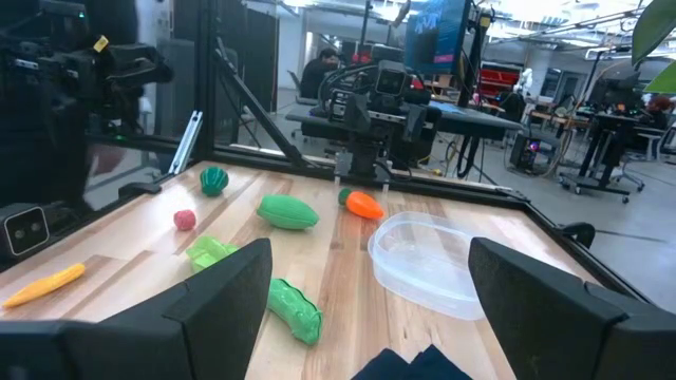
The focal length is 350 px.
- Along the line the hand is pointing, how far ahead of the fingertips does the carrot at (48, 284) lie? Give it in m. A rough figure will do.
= 0.18
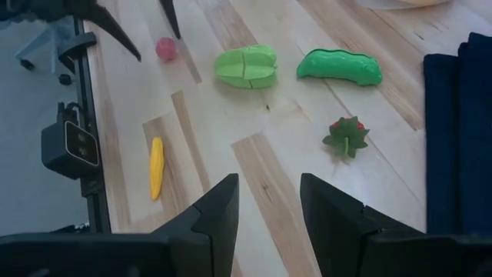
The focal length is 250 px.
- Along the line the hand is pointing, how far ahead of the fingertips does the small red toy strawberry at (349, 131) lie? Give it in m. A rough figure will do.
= 0.13
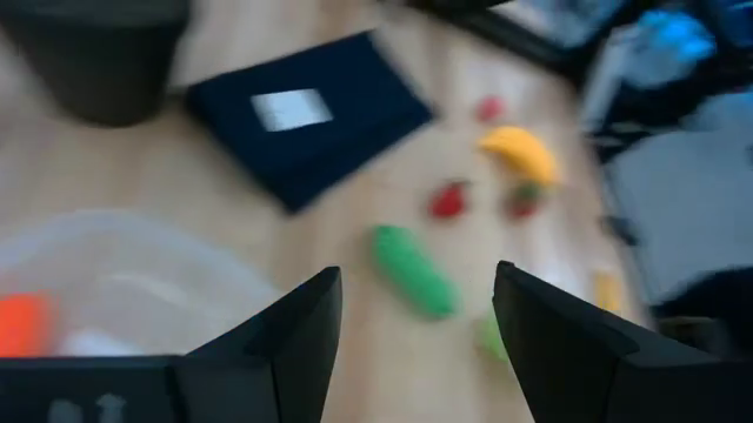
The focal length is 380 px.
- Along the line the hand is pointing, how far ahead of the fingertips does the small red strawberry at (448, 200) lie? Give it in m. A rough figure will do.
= 0.23
